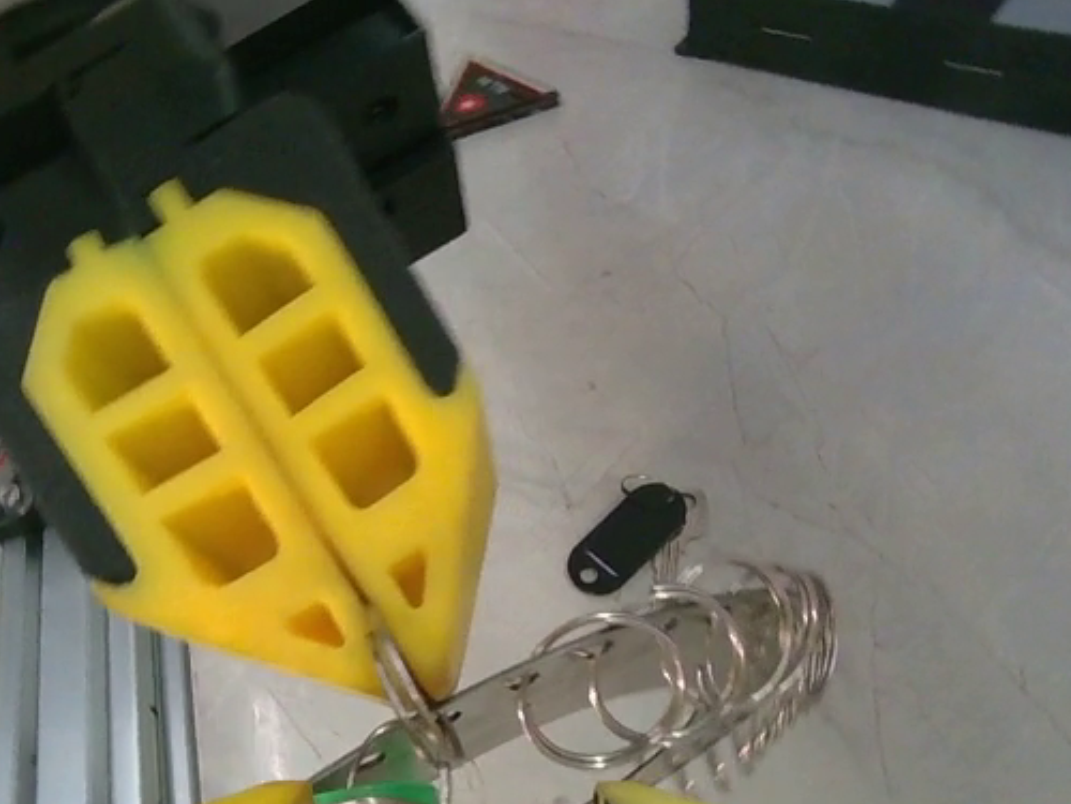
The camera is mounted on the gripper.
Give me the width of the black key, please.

About 0.8 inches across.

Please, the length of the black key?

I make the black key about 1.9 inches.

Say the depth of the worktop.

Looks like 12.6 inches.

